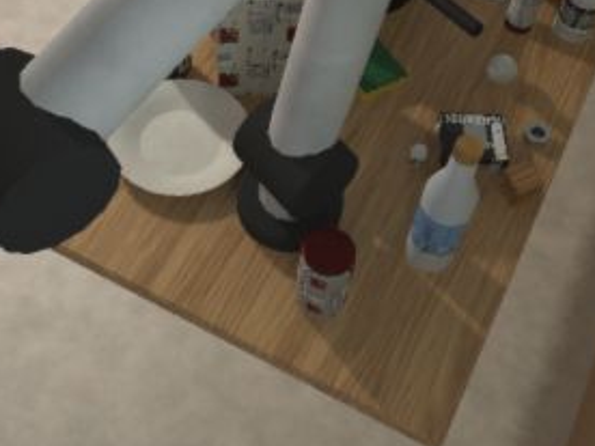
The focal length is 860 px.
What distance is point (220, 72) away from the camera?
3.912ft

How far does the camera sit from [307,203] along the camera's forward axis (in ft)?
3.353

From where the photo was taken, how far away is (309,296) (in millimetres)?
1022

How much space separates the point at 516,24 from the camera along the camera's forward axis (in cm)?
131.7

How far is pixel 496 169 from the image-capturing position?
1194mm

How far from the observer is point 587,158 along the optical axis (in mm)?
2116

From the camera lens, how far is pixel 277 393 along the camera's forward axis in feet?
5.794

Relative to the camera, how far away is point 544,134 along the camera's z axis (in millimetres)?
1221

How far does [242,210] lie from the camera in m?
1.101
